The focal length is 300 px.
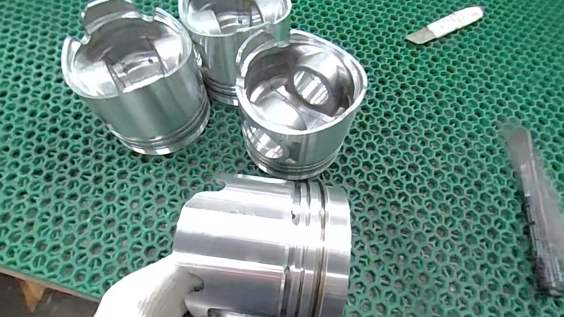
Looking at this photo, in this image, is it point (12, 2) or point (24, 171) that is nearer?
point (24, 171)

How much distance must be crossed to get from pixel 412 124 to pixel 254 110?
0.177m

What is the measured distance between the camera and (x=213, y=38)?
9.86 inches

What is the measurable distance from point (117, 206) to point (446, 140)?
308 mm

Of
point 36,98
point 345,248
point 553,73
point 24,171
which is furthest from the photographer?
point 553,73

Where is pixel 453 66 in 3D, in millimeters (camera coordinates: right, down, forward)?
(191, -102, 336)

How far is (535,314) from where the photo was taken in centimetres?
23.4

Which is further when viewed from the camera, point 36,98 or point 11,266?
point 36,98

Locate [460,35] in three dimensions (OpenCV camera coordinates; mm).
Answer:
(211, -145, 357)

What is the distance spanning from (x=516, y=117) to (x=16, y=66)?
517mm

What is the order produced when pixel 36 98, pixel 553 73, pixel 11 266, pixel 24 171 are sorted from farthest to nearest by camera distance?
pixel 553 73
pixel 36 98
pixel 24 171
pixel 11 266

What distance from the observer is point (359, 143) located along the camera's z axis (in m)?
0.291

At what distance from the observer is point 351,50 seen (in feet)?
1.126

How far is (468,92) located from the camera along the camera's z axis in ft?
1.055

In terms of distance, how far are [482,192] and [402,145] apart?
0.081m

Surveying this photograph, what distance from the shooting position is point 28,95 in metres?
0.299

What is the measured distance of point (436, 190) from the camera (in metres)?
0.273

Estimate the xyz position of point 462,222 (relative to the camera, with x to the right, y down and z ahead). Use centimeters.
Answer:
(15.5, 5.5, 26.0)

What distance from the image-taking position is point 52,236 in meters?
0.243

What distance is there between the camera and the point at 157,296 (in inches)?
6.32

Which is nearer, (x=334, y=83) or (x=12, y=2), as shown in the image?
(x=334, y=83)

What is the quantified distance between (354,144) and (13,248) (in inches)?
11.69

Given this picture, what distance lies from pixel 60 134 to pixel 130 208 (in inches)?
4.18
